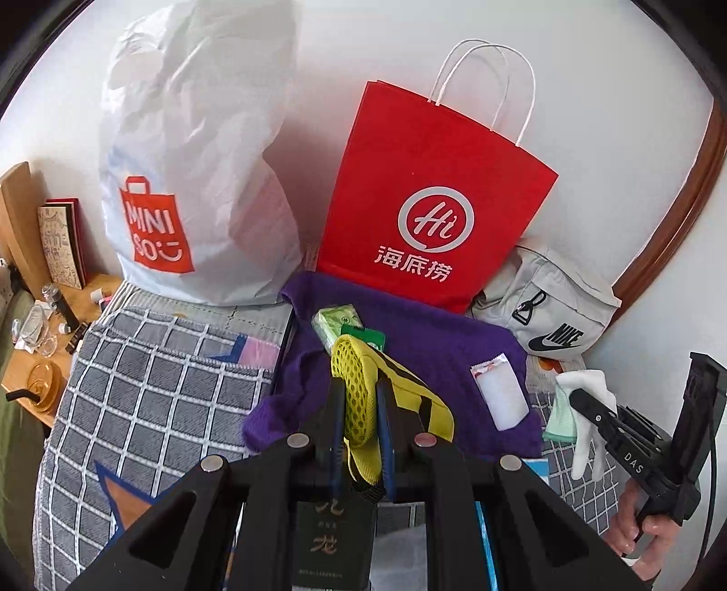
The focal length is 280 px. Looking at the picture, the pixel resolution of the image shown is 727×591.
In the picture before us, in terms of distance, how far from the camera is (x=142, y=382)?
226 mm

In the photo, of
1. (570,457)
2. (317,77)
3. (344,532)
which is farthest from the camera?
(570,457)

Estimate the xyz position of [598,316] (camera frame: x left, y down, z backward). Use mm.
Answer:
(-456, 0, -388)

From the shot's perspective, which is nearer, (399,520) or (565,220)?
(399,520)

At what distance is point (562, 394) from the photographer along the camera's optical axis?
0.633 feet

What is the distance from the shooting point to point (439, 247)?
31.0 cm

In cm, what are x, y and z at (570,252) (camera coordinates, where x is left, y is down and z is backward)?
(-43.3, -13.1, -44.0)

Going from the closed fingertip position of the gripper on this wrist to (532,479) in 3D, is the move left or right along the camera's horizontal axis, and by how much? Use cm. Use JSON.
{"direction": "right", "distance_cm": 4.6}

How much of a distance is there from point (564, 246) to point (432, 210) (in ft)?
1.197

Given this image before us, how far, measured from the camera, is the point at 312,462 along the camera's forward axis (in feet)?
0.229

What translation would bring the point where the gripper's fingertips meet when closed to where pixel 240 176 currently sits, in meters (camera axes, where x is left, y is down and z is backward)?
(0.090, -0.140, -0.048)

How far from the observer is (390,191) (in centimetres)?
26.2

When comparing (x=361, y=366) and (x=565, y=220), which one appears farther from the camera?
(x=565, y=220)

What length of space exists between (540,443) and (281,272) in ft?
1.294

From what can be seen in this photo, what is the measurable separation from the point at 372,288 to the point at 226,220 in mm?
214

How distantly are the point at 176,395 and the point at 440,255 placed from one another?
0.334m

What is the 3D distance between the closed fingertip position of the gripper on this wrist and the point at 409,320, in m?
0.259

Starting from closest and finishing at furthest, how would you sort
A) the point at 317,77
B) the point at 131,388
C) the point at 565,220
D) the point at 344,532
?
the point at 344,532 < the point at 131,388 < the point at 317,77 < the point at 565,220

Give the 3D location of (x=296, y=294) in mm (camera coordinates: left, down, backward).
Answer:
(71, -24, -312)

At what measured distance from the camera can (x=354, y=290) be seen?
356 mm

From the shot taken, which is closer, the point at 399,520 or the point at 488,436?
the point at 399,520

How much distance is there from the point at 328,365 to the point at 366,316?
91 millimetres

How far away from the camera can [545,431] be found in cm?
19.9

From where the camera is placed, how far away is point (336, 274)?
0.357m

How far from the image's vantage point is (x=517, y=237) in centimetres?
29.3

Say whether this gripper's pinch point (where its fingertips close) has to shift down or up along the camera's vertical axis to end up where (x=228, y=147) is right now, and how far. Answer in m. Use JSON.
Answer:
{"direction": "up", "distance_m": 0.156}

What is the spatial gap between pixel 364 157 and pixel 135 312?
31.7 centimetres
